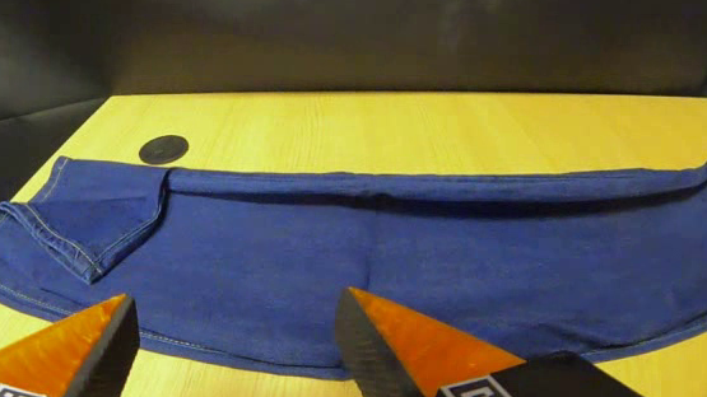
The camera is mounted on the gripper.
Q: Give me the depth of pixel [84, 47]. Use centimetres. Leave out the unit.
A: 39.4
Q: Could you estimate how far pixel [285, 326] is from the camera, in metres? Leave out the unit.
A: 0.234
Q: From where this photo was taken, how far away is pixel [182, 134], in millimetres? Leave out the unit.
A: 424
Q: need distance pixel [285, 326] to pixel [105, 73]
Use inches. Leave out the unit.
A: 17.3
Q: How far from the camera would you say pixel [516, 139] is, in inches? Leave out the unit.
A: 17.4
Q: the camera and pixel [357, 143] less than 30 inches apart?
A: Yes
